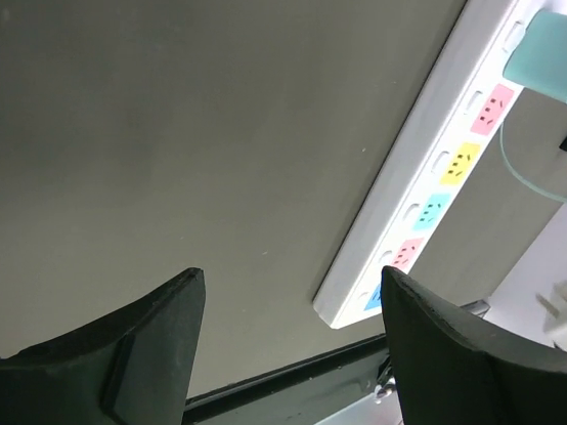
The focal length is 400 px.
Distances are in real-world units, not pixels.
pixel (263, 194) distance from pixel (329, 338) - 23.7 centimeters
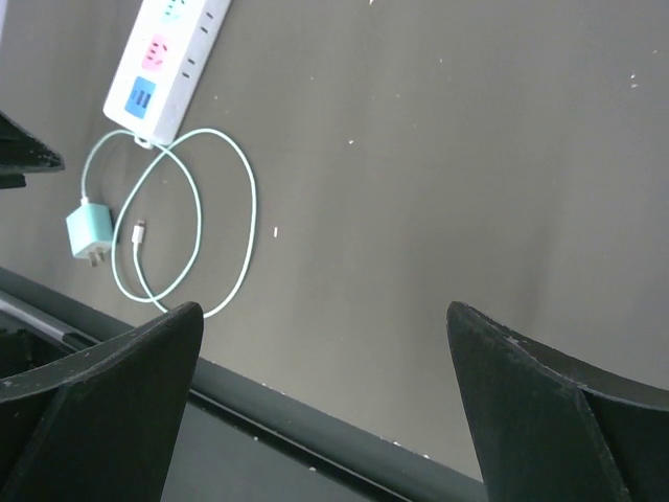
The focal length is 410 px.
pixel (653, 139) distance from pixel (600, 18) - 7.6 centimeters
